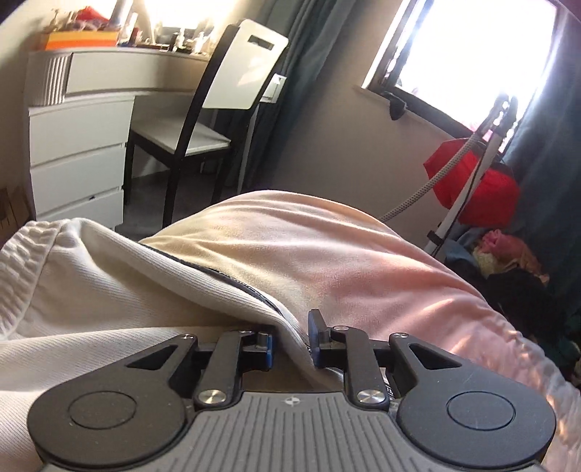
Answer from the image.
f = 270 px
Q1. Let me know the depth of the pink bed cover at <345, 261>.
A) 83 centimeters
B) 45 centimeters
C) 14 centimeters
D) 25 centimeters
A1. D

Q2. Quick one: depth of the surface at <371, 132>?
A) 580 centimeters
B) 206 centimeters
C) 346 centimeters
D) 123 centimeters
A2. D

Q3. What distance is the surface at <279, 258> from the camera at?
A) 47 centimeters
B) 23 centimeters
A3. B

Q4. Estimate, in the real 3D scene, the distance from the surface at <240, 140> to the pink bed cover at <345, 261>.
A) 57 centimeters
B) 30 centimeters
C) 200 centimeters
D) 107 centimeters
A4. D

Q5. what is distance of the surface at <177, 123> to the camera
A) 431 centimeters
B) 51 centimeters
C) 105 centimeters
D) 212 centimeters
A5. C

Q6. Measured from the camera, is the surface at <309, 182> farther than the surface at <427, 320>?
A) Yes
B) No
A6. A

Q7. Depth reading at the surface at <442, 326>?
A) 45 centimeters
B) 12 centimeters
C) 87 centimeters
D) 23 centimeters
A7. D

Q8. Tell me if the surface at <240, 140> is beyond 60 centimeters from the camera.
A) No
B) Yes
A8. B

